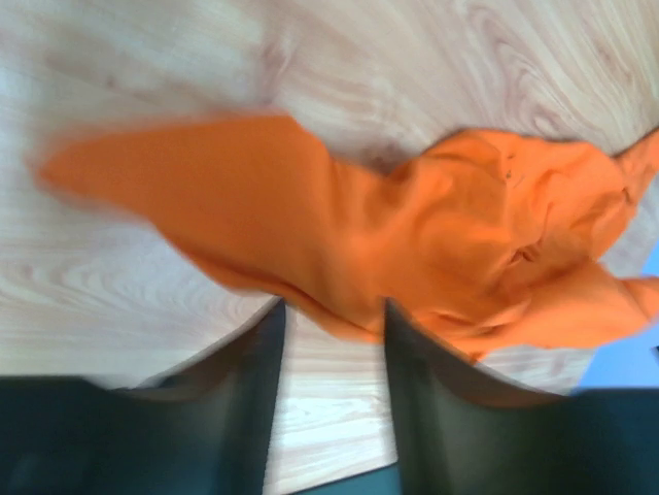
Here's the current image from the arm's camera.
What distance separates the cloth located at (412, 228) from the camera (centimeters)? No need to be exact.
26 centimeters.
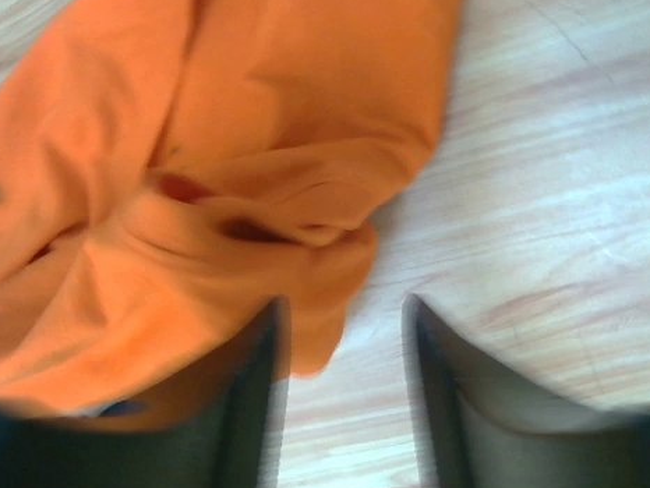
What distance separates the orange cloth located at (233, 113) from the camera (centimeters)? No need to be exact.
25 centimeters.
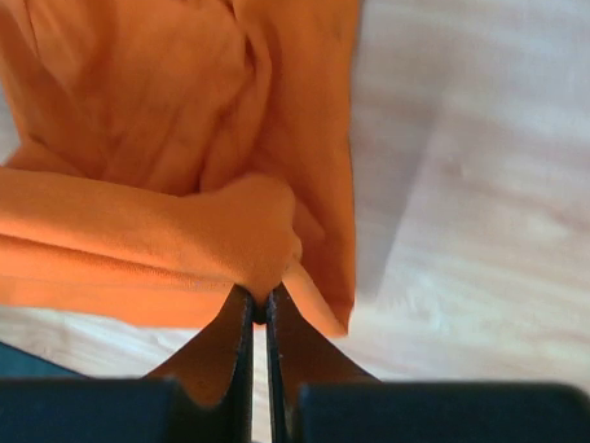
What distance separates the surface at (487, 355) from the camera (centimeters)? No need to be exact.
29 centimeters.
